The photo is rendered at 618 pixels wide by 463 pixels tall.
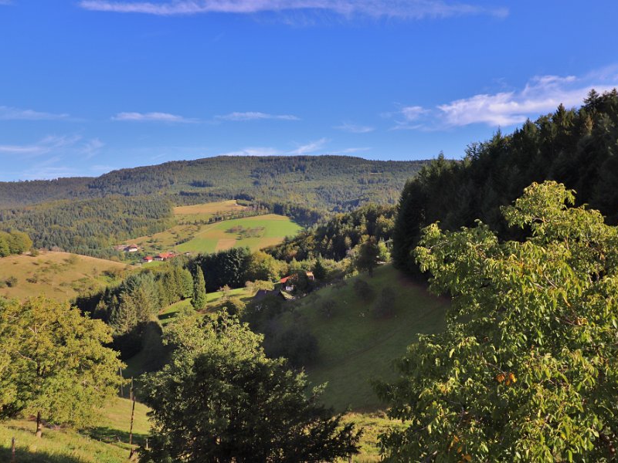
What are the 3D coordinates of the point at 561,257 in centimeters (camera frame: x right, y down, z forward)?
(543, 56, 755)

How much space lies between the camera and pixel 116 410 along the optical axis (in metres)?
37.2

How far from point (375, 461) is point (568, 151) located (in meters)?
38.1

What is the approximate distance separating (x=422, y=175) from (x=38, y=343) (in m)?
49.8

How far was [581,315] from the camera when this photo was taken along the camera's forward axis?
6.77 meters

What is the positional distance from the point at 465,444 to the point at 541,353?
2.56 m

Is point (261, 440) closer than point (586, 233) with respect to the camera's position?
No

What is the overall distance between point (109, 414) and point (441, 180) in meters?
47.7

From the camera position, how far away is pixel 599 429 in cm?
574

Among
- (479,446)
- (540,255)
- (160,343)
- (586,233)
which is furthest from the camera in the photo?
(160,343)

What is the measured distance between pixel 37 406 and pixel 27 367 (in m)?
2.36

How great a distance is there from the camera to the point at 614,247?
818cm

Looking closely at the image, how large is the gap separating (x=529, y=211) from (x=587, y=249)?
154 centimetres

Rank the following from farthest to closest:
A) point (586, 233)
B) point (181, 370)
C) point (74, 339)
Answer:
point (74, 339)
point (181, 370)
point (586, 233)

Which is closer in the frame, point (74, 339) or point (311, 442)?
point (311, 442)

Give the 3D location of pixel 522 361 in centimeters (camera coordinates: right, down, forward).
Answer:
(364, 222, 603)

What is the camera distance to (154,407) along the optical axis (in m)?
15.1

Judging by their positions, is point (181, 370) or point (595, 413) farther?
point (181, 370)

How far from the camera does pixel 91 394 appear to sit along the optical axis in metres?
24.0

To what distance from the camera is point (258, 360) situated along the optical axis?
51.9ft

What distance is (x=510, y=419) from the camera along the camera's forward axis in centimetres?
596

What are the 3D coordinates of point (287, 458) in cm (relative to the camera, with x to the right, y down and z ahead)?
(-76, 839, 1335)

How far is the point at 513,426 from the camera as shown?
17.7 ft
